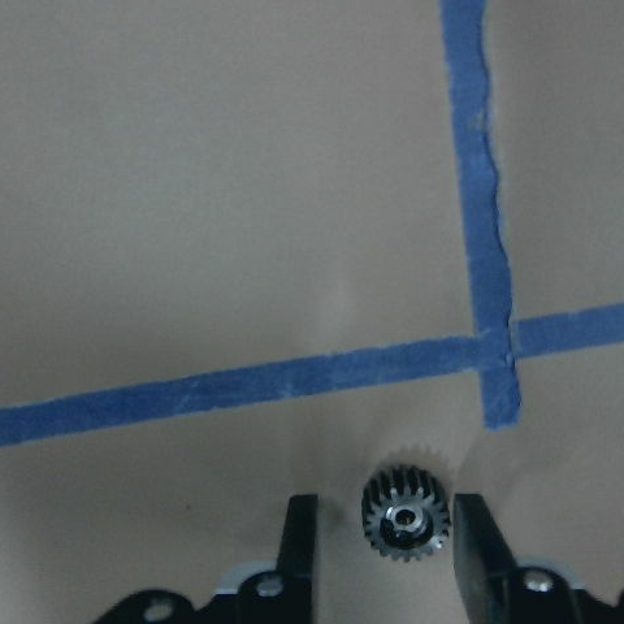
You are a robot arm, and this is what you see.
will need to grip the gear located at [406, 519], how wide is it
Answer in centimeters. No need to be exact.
2
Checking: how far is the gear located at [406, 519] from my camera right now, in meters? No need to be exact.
0.15
